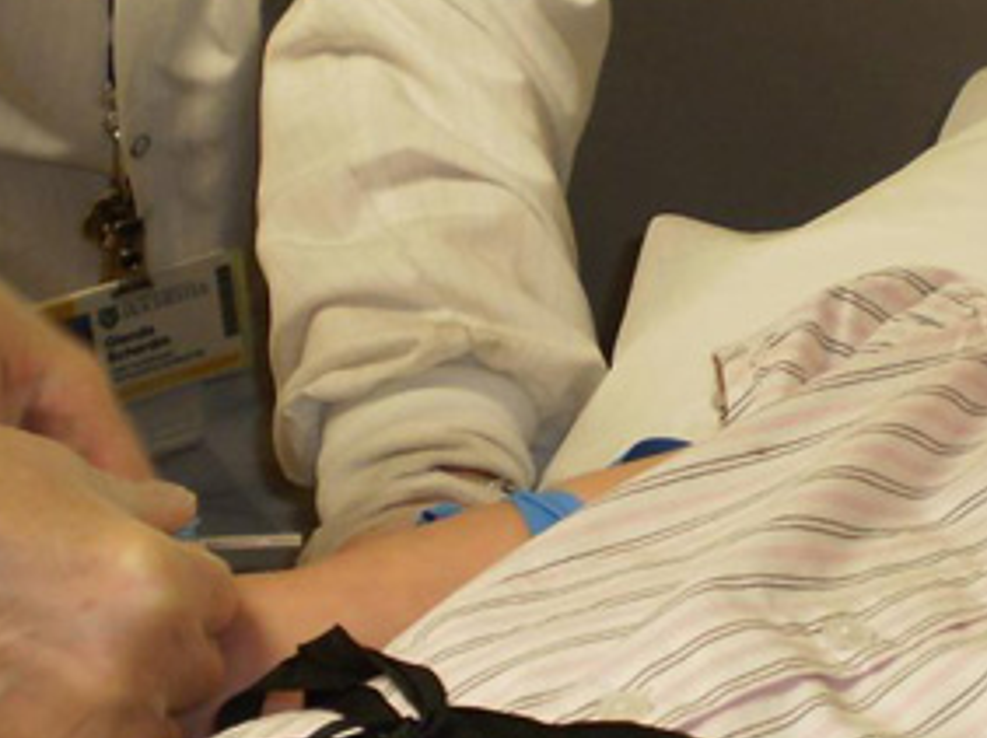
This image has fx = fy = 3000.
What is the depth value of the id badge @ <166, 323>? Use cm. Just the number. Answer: 130.6
